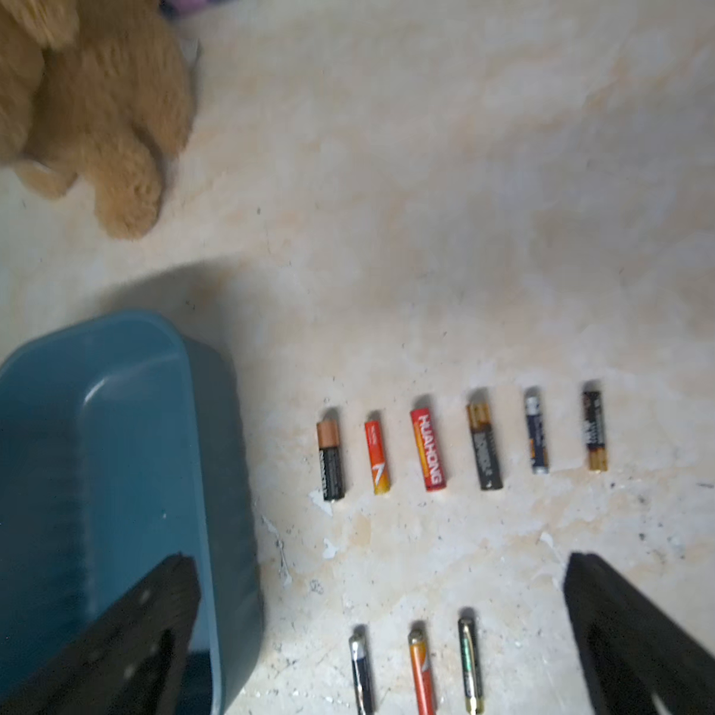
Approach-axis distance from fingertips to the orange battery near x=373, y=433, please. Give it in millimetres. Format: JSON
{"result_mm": 150}
